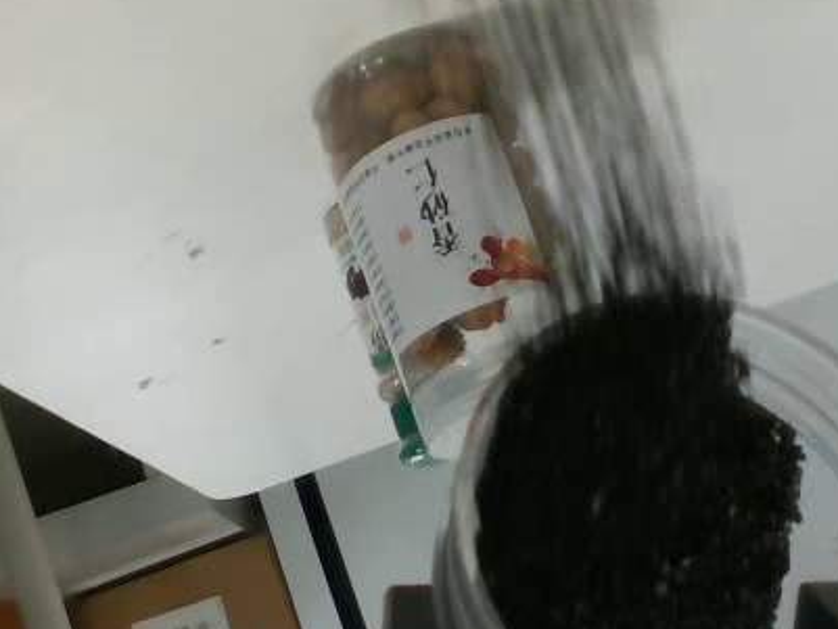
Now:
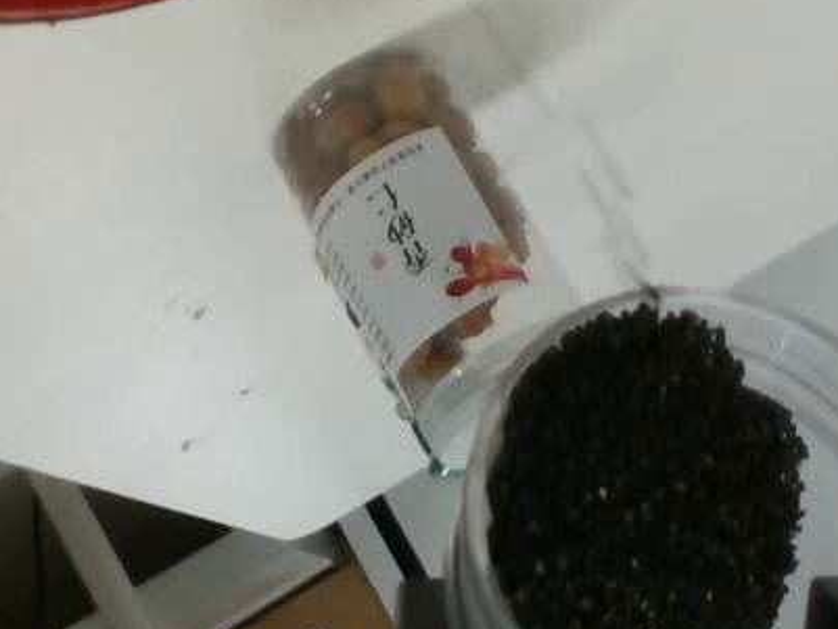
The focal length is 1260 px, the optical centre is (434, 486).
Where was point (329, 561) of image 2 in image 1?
[239, 527]
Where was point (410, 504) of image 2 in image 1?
[339, 488]
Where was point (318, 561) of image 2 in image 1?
[228, 525]
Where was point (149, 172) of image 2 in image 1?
[188, 97]
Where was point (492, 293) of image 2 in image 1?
[512, 290]
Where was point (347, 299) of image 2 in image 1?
[360, 268]
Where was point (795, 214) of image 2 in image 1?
[776, 276]
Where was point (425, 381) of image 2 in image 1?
[426, 365]
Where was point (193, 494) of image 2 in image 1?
[137, 433]
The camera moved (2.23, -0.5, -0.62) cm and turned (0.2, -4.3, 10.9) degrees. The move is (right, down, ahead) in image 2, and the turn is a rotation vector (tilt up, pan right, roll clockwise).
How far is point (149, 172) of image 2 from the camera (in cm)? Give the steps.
Same point in image 1: (188, 97)
Lens distortion: small
With the camera's turn undone = (188, 97) rotated by (-0.2, 4.3, -10.9) degrees = (217, 151)
Parallax in x = 217 - 149 = 68 px
Pixels from centre = 217 - 434 = -217 px
Depth = (focal length · move right - pixels from centre · move ahead) / parallax = (1260 · 2.23 - (-217) · (-0.62)) / 68 = (2809.8 - 134.54) / 68 = 2675.26 / 68 = 39.3 cm
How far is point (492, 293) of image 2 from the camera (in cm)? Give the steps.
Same point in image 1: (512, 290)
Lens distortion: small
With the camera's turn undone = (512, 290) rotated by (-0.2, 4.3, -10.9) degrees = (568, 273)
Parallax in x = 568 - 492 = 76 px
Pixels from centre = 568 - 434 = 134 px
Depth = (focal length · move right - pixels from centre · move ahead) / parallax = (1260 · 2.23 - 134 · (-0.62)) / 76 = (2809.8 - (-83.08)) / 76 = 2892.88 / 76 = 38.1 cm
